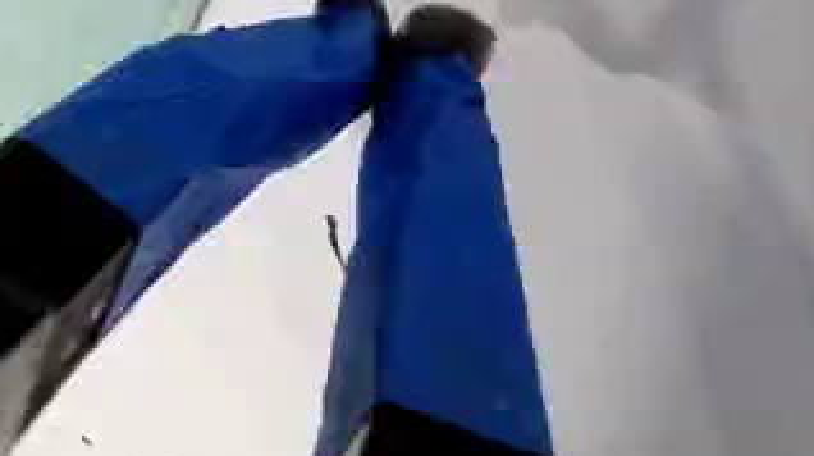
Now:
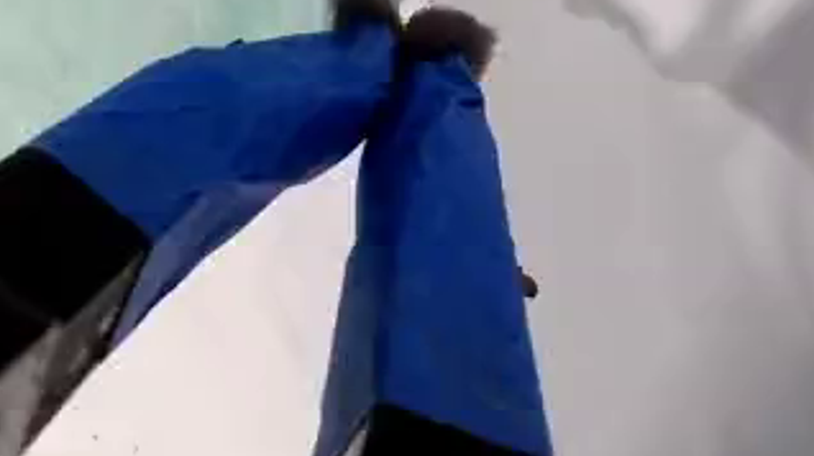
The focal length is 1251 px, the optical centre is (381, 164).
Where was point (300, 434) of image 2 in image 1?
[308, 407]
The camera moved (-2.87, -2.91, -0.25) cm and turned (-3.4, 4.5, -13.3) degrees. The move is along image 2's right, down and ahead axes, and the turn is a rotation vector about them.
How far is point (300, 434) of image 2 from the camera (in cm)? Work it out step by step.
Match in image 1: (308, 407)
Lens distortion: small
With the camera's turn undone = (308, 407) rotated by (3.4, -4.5, 13.3) degrees = (165, 299)
Disparity in x = 165 - 300 = -135 px
Pixels from centre = 165 - 381 = -216 px
Depth = (focal length * move right - pixels from centre * move ahead) / disparity = (1251 * (-2.87) - (-216) * (-0.25)) / (-135) = (-3590.37 - 54) / (-135) = -3644.37 / (-135) = 27.0 cm
